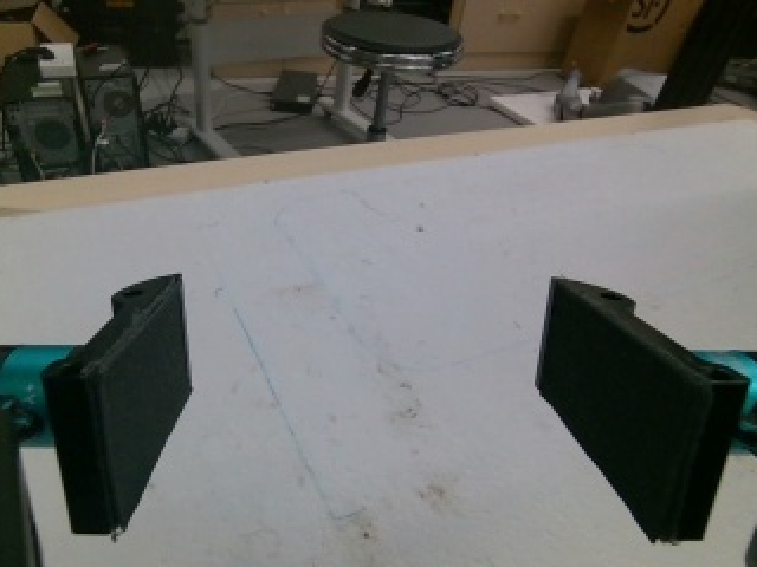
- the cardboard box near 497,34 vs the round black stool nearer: the round black stool
